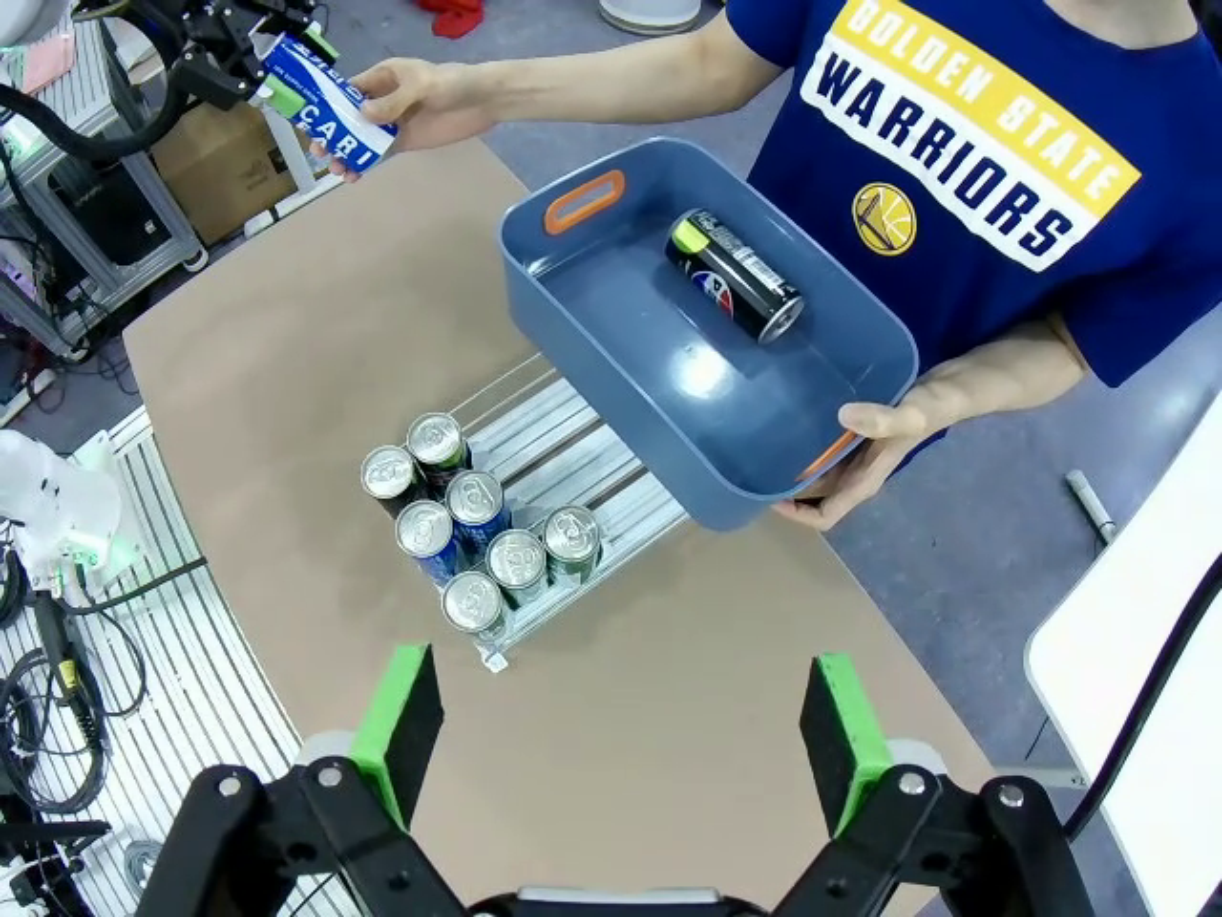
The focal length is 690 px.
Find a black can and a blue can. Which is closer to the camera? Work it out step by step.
Black can: pixel (722, 266), depth ≈ 50.8 cm
Blue can: pixel (426, 539), depth ≈ 58.3 cm
Comparison: 50.8 < 58.3
Closer: black can
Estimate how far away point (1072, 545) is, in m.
1.721
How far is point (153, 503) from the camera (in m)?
0.855
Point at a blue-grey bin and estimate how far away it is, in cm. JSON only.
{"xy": [728, 415], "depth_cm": 51.8}
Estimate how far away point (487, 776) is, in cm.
65.1
